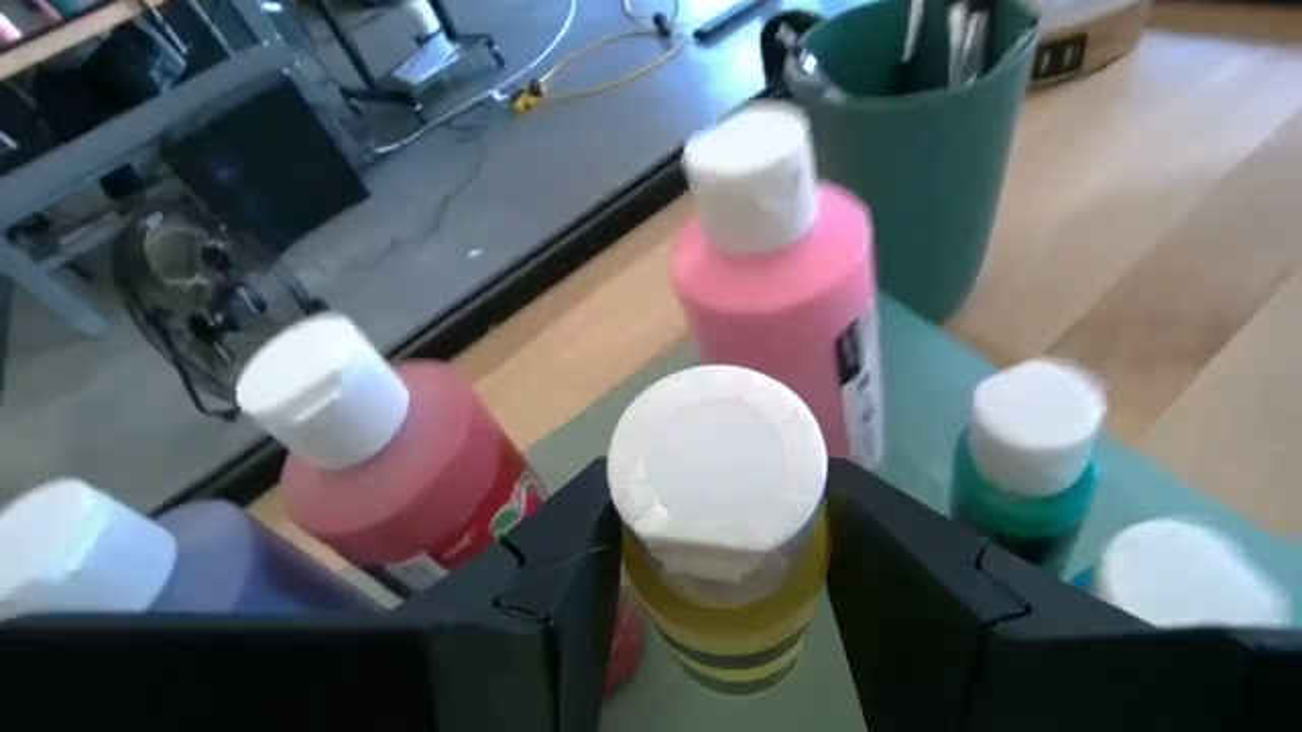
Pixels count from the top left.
Which direction would be a mistaken instruction for sliding from the white cap at (322, 393) over to the tall pink bottle at (770, 257) in this image, right or left?
[A] left
[B] right
Answer:
[A] left
For a person standing where the camera is and facing the same way, which hand, left or right, is farther from the white cap at (322, 393)?
[A] right
[B] left
Answer:
[A] right
Treating the picture as a map oriented with north at the top, which is further south: the yellow bottle at (717, 468) or the tall pink bottle at (770, 257)?
[A] the yellow bottle
[B] the tall pink bottle
Answer:
[A] the yellow bottle
